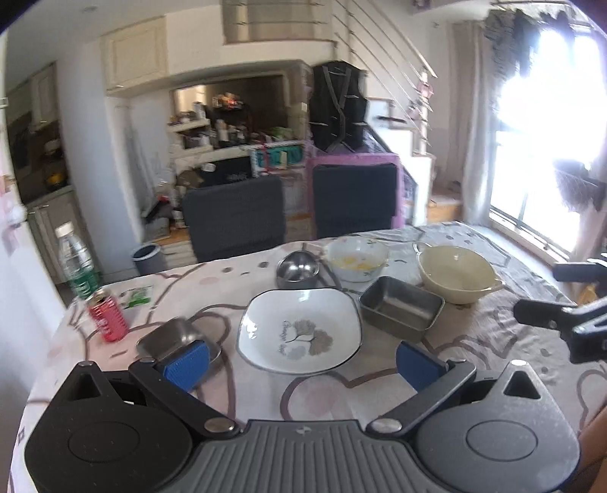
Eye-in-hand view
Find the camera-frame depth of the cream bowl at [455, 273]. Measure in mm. 540
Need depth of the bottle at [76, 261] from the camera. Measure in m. 0.425
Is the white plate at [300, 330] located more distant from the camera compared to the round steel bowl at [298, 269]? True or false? false
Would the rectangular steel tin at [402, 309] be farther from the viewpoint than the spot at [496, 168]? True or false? false
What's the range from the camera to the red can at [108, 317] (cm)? 43.9
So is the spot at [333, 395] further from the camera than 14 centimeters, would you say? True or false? true
